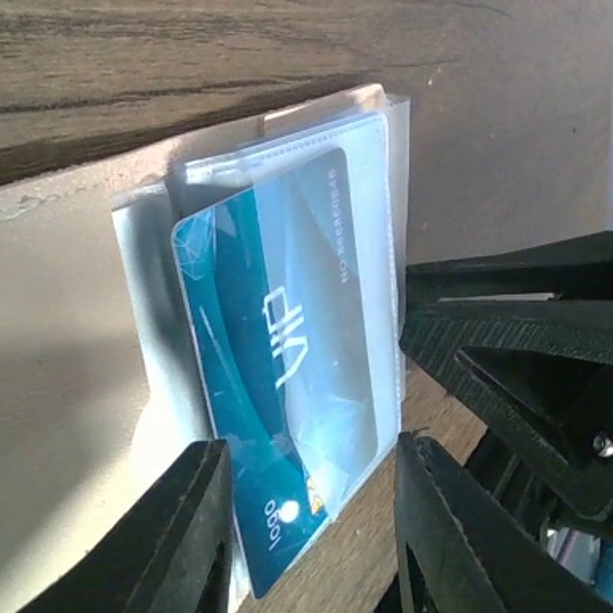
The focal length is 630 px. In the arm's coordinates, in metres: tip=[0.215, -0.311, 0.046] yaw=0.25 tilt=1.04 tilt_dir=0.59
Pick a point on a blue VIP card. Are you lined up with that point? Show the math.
Blue VIP card: pixel (266, 258)
Going straight down, the gripper lands at: (160, 430)
Error right in the image ~ 0.022 m
Error up in the image ~ 0.029 m
Image right, in the arm's axes = (cos(yaw), sin(yaw)) = (cos(0.25), sin(0.25)) = (0.969, 0.247)
Image up, in the arm's axes = (-sin(yaw), cos(yaw)) = (-0.247, 0.969)
Move = error right * image right + error up * image up = 0.022 * (0.969, 0.247) + 0.029 * (-0.247, 0.969) = (0.014, 0.034) m
Goal = tip + move = (0.215, -0.311) + (0.014, 0.034) = (0.229, -0.277) m
Distance to move = sqrt(0.014**2 + 0.034**2) = 0.037 m
Lined up (within 0.02 m)? 0.037 >= 0.02, so no
